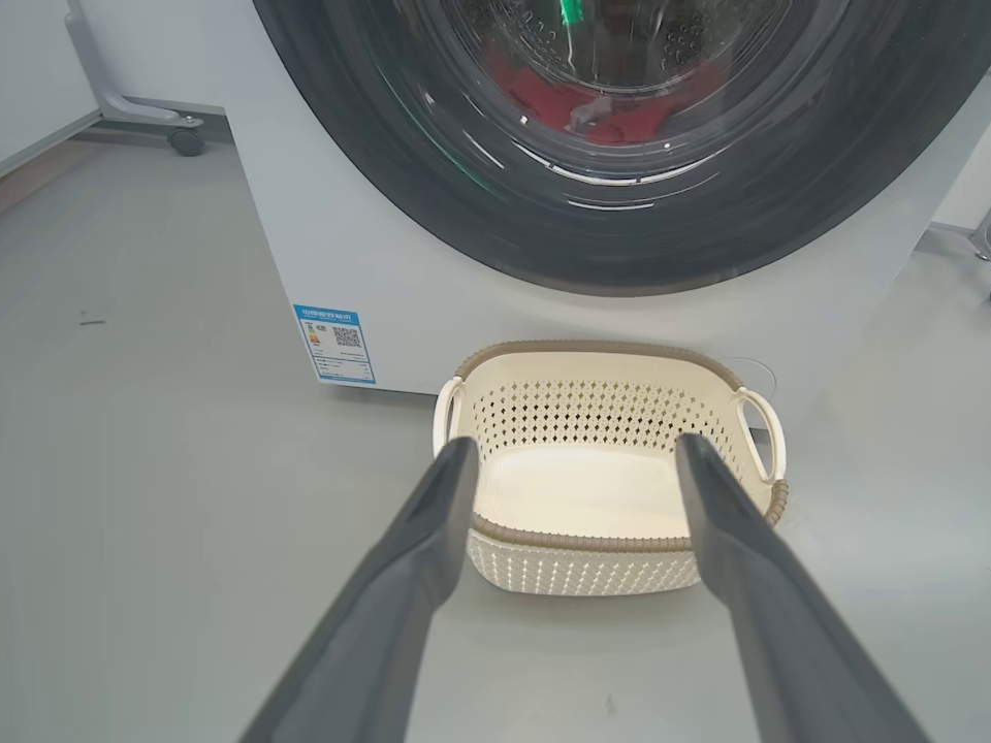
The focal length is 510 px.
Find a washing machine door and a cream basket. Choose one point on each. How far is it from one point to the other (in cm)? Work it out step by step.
Washing machine door: pixel (631, 254), depth: about 35.1 cm
Cream basket: pixel (589, 356), depth: about 43.5 cm
Offset across the image: about 7.5 cm
Depth offset = 43.5 - 35.1 = 8.4 cm
Straight-line distance = sqrt(offset across the image^2 + depth offset^2) = sqrt(7.5^2 + 8.4^2) = 11.3 cm
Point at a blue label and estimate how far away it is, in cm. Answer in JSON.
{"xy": [336, 345], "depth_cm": 46.3}
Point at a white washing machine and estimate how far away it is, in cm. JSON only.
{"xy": [405, 298], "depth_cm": 41.4}
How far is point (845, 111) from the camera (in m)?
0.30
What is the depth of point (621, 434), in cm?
49.2
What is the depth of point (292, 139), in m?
0.32
